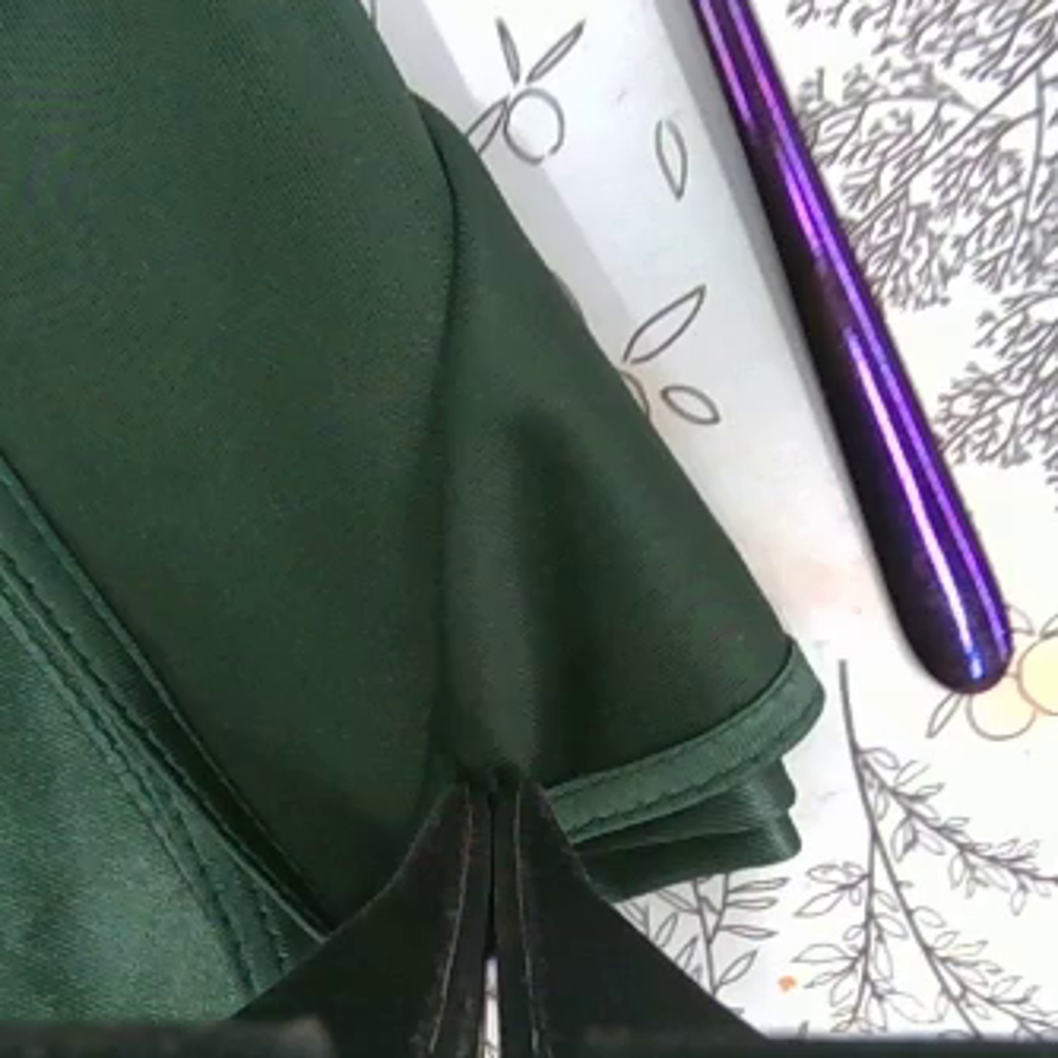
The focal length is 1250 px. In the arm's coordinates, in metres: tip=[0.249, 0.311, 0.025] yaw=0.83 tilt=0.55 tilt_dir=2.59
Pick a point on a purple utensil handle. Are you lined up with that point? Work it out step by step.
Purple utensil handle: at (939, 584)
Where the gripper would land: (506, 779)
Error right in the image ≈ 0.049 m
Error up in the image ≈ 0.028 m
Image right, in the arm's axes = (cos(yaw), sin(yaw)) = (cos(0.83), sin(0.83)) = (0.675, 0.738)
Image up, in the arm's axes = (-sin(yaw), cos(yaw)) = (-0.738, 0.675)
Move = error right × image right + error up × image up = 0.049 × (0.675, 0.738) + 0.028 × (-0.738, 0.675) = (0.012, 0.055) m
New position = tip + move = (0.249, 0.311) + (0.012, 0.055) = (0.261, 0.366) m
Distance to move = √(0.012² + 0.055²) = 0.056 m
Lined up (within 0.02 m)? 0.056 ≥ 0.02, so no
